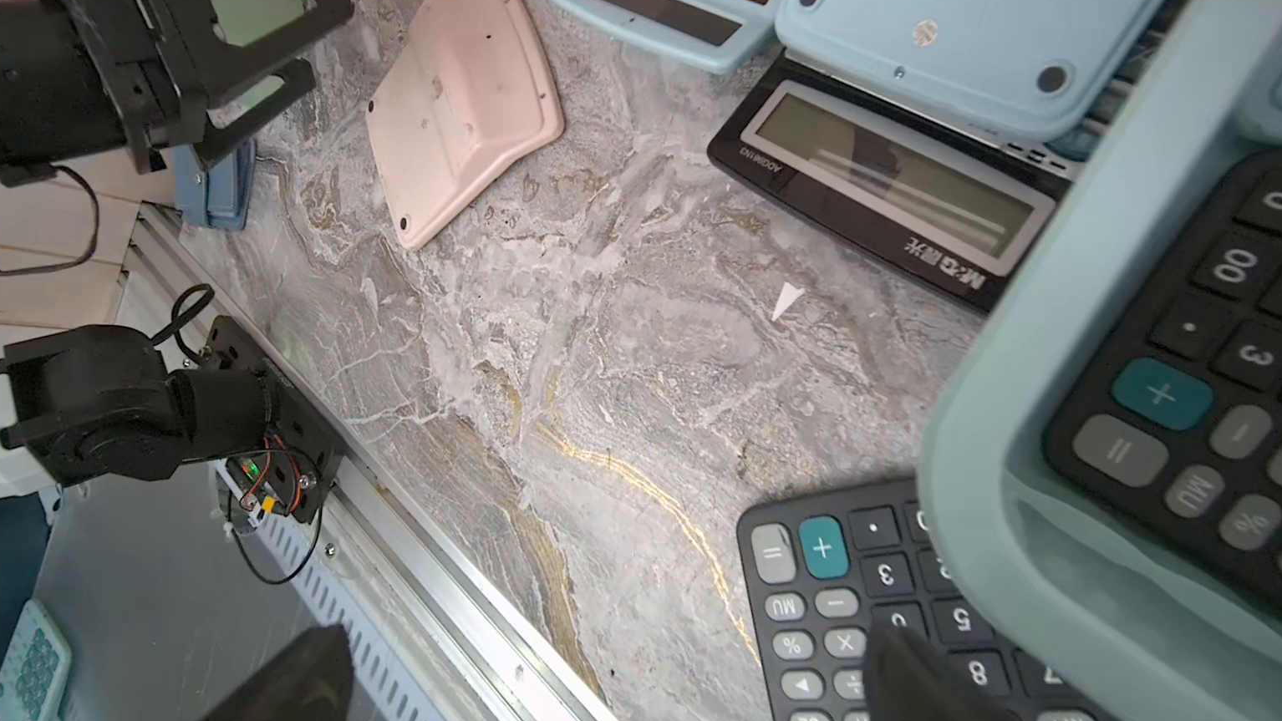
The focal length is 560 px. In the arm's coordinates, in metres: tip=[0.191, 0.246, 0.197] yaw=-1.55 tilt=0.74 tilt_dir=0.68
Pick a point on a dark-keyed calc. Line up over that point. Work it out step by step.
Dark-keyed calc: pixel (1275, 363)
Going straight down, the gripper lands at: (808, 496)
Gap right in the image ≈ 0.139 m
Gap up in the image ≈ 0.052 m
Image right, in the arm's axes = (cos(yaw), sin(yaw)) = (cos(-1.55), sin(-1.55)) = (0.021, -1.000)
Image up, in the arm's axes = (-sin(yaw), cos(yaw)) = (1.000, 0.021)
Move = gap right × image right + gap up × image up = 0.139 × (0.021, -1.000) + 0.052 × (1.000, 0.021) = (0.055, -0.138) m
Target = tip + move = (0.191, 0.246) + (0.055, -0.138) = (0.246, 0.108) m
Distance to move = √(0.055² + (-0.138)²) = 0.149 m
Lined up already (within 0.02 m)? 0.149 ≥ 0.02, so no
